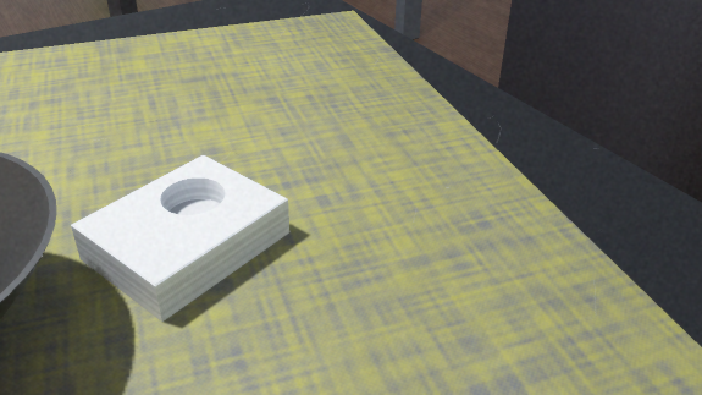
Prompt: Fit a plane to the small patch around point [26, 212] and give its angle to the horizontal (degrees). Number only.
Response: 54

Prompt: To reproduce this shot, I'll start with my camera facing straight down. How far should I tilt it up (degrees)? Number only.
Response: 54

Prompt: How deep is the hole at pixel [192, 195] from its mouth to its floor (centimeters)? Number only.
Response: 1

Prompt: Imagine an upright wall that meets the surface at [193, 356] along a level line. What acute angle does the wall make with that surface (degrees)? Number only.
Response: 90

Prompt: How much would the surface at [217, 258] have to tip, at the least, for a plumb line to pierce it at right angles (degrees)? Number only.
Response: 90

